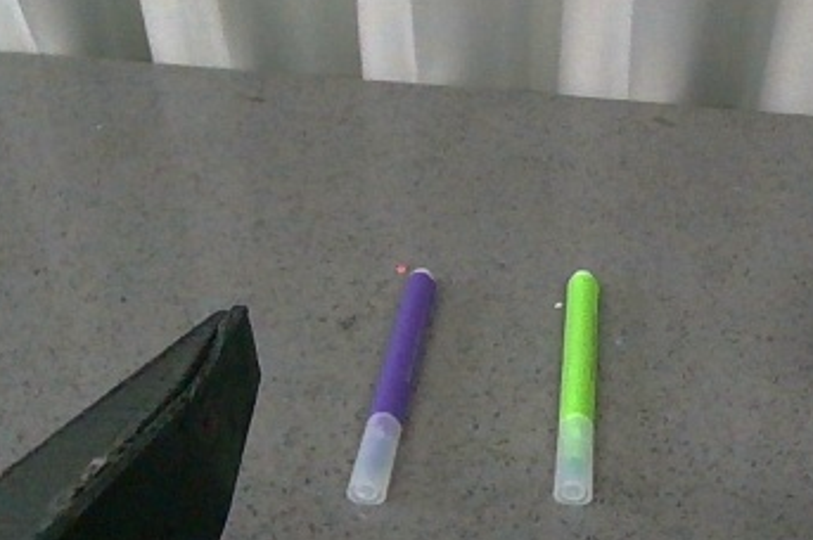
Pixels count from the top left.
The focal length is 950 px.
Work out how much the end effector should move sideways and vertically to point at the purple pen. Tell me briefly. Approximately 7.5cm to the left and 23.2cm down.
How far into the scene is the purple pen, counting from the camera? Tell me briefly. Depth: 42.8cm.
